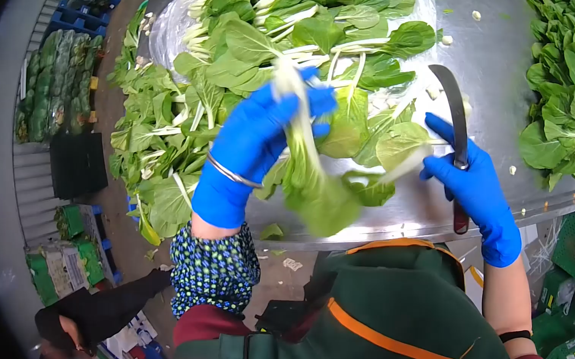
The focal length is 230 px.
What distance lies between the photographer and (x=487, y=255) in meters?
0.187

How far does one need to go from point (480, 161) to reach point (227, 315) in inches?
13.22

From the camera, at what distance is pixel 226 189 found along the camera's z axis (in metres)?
0.218

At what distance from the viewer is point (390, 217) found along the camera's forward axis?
44.0 cm

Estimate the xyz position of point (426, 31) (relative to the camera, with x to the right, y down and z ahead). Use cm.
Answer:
(24.4, -27.2, 30.6)

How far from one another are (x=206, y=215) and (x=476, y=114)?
1.612 feet

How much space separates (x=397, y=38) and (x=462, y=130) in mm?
250

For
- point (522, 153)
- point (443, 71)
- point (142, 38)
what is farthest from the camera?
point (142, 38)

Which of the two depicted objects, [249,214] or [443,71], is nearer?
[443,71]

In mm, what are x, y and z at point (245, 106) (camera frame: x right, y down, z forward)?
(-40, -66, 206)

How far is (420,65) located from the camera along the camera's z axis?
341 mm

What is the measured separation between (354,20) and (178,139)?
0.466 m

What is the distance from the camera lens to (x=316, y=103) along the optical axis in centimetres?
20.3

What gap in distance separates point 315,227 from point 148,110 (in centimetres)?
51.8

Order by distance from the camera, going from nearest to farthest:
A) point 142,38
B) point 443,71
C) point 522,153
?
point 443,71 < point 522,153 < point 142,38

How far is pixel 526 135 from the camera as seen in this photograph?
287mm

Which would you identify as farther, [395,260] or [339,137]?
[339,137]

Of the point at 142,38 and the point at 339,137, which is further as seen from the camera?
the point at 142,38

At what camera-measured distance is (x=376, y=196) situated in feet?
1.278

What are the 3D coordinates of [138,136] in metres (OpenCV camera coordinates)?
(-0.386, -0.100, 0.500)

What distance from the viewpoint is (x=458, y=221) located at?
0.250 m

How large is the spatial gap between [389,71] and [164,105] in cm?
49.8

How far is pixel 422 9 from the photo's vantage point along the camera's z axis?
1.007ft
